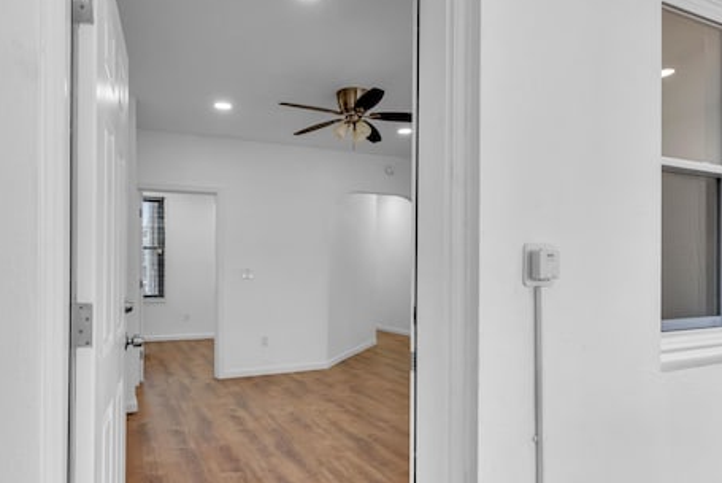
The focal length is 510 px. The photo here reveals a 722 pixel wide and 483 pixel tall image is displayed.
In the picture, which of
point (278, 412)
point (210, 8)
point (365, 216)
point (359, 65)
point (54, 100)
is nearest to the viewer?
point (54, 100)

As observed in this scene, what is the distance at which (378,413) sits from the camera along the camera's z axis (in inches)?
171

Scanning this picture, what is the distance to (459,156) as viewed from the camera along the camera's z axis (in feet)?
4.38

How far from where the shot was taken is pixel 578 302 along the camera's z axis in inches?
55.3

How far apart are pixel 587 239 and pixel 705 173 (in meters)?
0.85

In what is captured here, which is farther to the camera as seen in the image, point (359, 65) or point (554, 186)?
point (359, 65)

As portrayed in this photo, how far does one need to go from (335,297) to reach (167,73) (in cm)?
346

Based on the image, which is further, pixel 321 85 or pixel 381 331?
pixel 381 331

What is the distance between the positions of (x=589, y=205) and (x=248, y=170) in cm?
485

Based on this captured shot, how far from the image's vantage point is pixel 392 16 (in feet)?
9.46

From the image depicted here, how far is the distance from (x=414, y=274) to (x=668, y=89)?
1.25 m

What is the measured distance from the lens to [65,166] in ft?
3.43

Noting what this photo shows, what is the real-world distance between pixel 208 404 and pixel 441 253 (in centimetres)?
394

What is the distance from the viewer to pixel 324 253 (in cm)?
623

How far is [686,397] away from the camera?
162cm

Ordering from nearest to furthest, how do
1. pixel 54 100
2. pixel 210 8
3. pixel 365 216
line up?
1. pixel 54 100
2. pixel 210 8
3. pixel 365 216

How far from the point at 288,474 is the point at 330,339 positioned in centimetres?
321

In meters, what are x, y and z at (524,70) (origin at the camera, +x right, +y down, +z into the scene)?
(0.44, -0.45, 1.36)

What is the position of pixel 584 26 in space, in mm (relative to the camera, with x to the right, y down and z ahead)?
(643, -614, 1455)

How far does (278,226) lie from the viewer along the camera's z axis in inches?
236

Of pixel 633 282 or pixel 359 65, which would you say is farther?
pixel 359 65

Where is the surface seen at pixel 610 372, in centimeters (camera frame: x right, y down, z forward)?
(74, 39, 145)

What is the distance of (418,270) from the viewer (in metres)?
1.48
